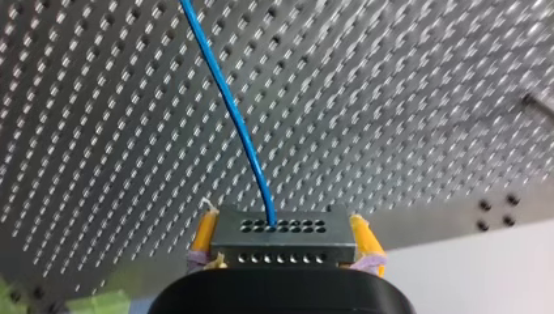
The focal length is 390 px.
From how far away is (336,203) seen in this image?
0.398 metres

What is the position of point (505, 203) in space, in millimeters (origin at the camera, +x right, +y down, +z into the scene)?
(231, 36, 404)

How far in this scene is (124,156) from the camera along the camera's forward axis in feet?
1.179

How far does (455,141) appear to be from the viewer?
0.361 metres

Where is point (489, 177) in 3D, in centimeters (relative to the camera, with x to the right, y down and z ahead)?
(20.5, 0.9, 38.4)

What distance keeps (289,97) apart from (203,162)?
0.104m

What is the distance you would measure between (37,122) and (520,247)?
50.8cm

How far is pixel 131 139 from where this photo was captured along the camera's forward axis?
0.348 m

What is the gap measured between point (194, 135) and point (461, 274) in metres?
0.353

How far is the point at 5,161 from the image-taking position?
347 millimetres

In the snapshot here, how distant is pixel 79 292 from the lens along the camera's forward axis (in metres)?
0.446

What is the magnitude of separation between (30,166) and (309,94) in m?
0.256

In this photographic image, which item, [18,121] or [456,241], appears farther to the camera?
[456,241]

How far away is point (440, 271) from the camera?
465 mm

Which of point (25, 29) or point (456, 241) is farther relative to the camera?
point (456, 241)

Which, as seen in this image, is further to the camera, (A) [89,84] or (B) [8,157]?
(B) [8,157]

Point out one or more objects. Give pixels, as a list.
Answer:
- connector (281, 238)

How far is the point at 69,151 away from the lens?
1.143 feet
